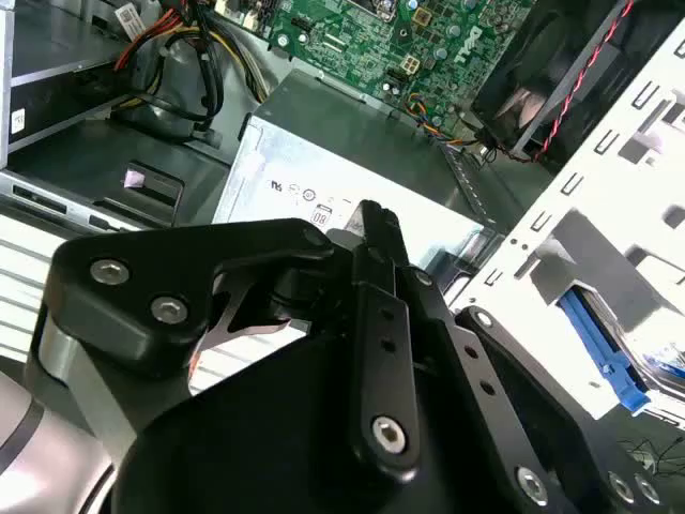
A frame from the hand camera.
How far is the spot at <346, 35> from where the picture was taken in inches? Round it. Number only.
12

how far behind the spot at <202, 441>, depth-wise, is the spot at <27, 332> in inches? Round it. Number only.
8

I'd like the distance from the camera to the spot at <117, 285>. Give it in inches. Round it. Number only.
3

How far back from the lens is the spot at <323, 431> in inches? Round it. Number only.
3

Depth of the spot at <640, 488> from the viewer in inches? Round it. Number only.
3

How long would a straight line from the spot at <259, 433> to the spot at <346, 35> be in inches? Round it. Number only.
12

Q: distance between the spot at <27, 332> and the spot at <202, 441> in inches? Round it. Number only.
11

